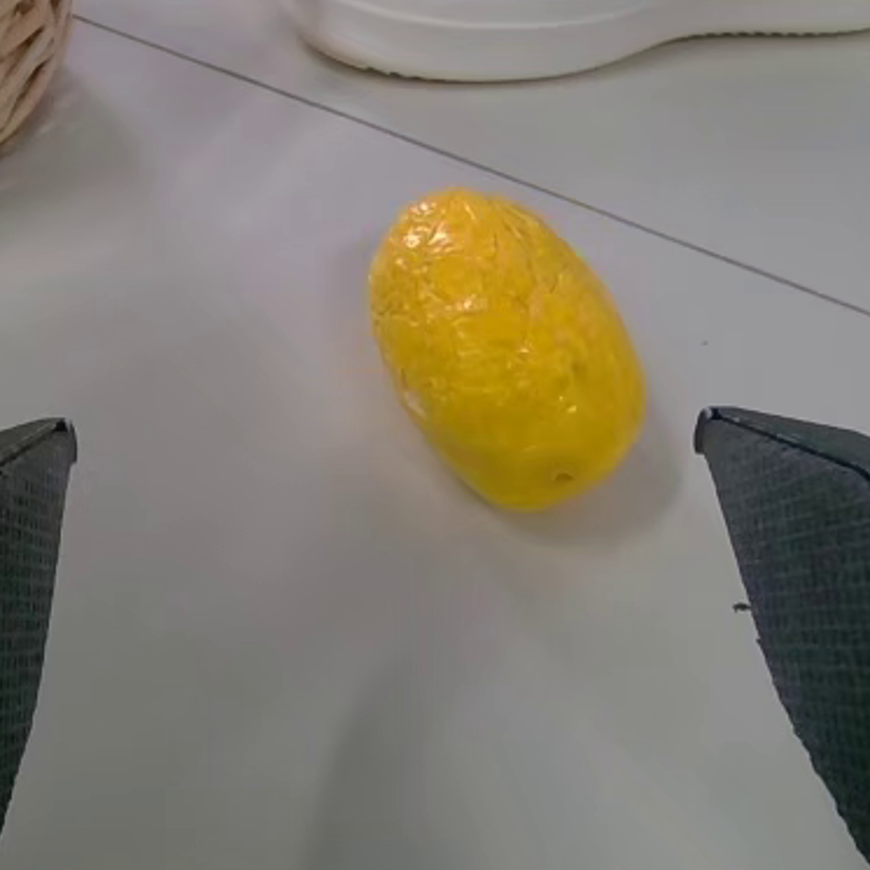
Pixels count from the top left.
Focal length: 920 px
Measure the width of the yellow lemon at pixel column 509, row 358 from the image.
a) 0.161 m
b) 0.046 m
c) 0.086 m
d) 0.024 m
b)
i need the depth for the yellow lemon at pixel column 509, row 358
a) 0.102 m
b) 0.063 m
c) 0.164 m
c)
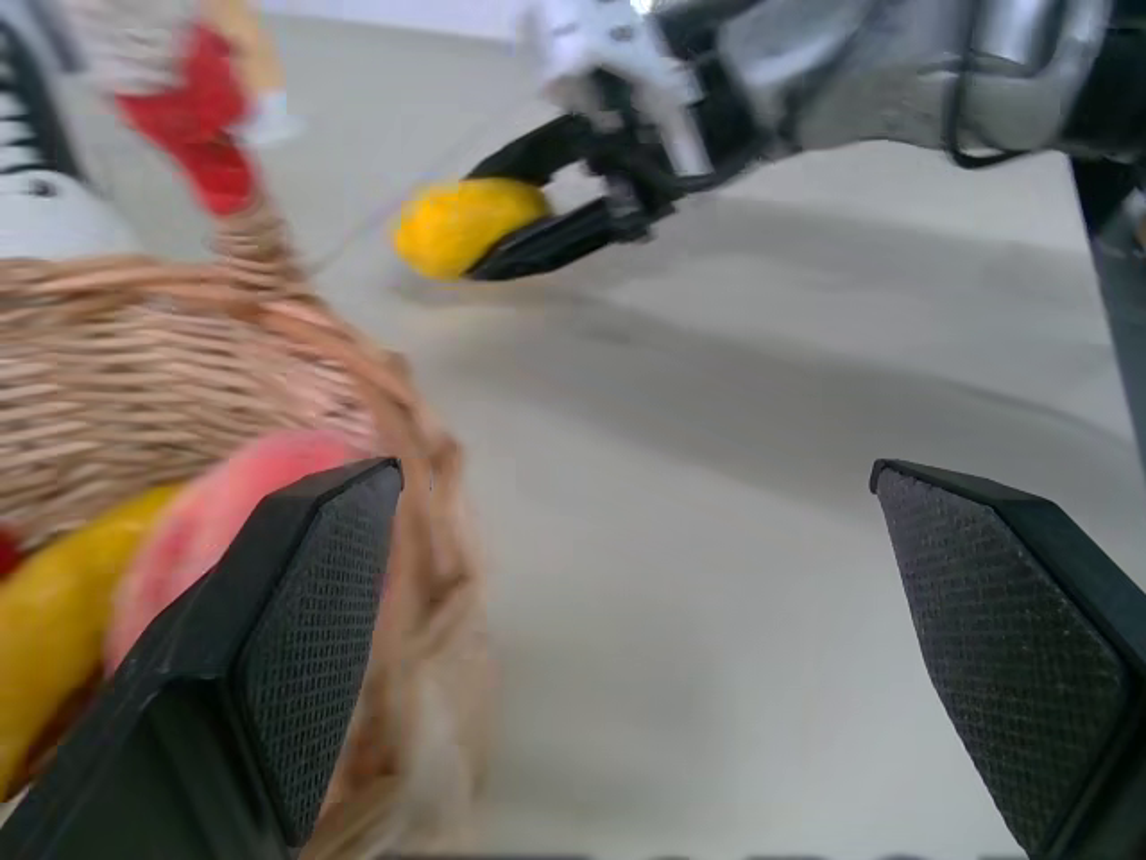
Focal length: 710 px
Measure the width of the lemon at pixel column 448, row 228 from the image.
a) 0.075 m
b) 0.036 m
b)
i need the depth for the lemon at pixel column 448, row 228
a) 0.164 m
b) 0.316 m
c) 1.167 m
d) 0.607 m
b)
